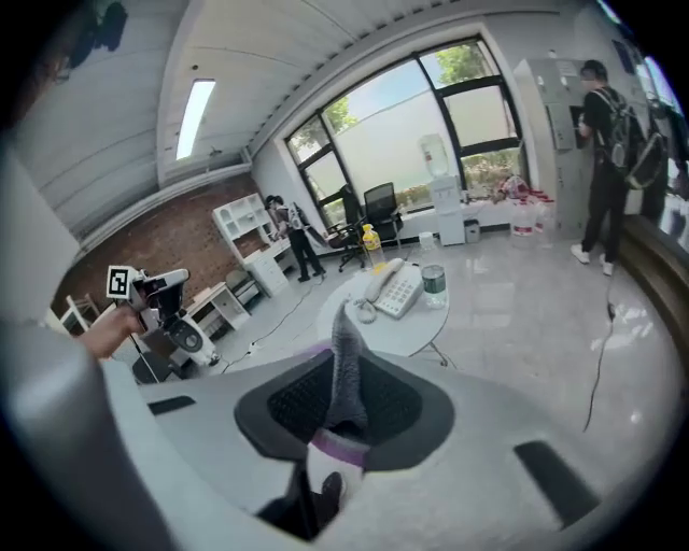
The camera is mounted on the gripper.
The table seen at x=394, y=330 is at a depth of 455mm.
The phone seen at x=397, y=288 is at a depth of 540mm.
The point at x=454, y=315 is at a depth of 1108mm.
The point at x=210, y=194 is at a depth of 2506mm.
The point at x=480, y=344 is at a depth of 828mm.
